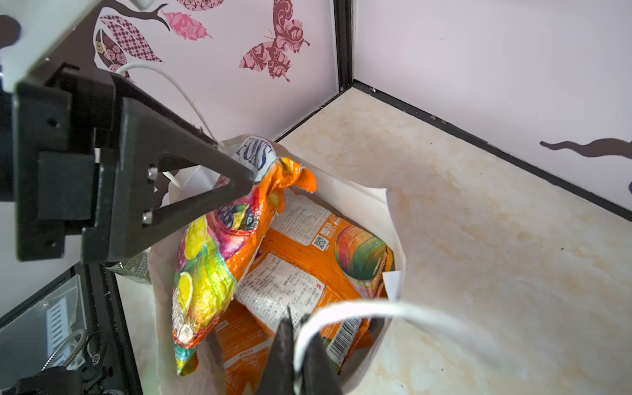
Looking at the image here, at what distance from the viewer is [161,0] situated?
35.9 cm

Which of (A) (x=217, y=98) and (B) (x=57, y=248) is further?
(A) (x=217, y=98)

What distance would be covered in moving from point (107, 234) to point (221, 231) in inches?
2.86

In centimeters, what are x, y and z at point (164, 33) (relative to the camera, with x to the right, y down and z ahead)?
(-25.9, -26.3, 38.5)

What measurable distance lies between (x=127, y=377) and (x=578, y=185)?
80.0 centimetres

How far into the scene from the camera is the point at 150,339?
1.284 feet

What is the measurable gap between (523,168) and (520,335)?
11.52 inches

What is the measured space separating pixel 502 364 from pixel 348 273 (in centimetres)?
26.9

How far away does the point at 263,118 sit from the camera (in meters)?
0.62

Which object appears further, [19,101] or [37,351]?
[37,351]

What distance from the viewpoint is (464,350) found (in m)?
0.34

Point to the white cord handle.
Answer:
(371, 307)

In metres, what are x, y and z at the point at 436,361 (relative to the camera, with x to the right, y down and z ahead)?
(0.153, 0.197, 0.335)

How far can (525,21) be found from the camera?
39.1 cm

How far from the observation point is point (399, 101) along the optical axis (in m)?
0.63

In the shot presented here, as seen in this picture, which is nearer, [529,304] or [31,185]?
[31,185]

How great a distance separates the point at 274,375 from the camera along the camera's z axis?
0.216ft

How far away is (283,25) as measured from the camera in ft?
1.70
